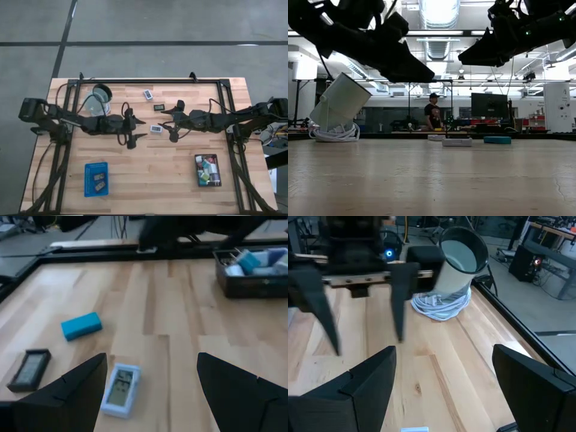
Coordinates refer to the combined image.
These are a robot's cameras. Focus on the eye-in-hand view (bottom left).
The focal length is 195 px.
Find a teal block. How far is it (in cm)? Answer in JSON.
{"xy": [81, 326], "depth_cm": 31.6}
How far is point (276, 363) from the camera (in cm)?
25.2
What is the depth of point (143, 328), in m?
0.32
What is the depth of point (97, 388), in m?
0.09
